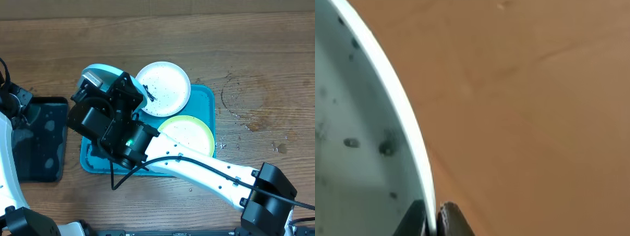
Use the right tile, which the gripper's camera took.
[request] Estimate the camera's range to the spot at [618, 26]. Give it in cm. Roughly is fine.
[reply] It's roughly 47 cm from the lens.
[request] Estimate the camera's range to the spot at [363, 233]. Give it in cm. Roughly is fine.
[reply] It's roughly 11 cm from the lens.
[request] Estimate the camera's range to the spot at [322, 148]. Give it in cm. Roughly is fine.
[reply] It's roughly 10 cm from the lens.
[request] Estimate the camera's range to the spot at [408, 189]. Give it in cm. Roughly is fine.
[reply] It's roughly 10 cm from the lens.
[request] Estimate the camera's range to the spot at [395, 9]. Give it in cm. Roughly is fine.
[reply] It's roughly 49 cm from the lens.
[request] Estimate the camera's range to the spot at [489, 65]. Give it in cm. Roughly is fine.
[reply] It's roughly 54 cm from the lens.
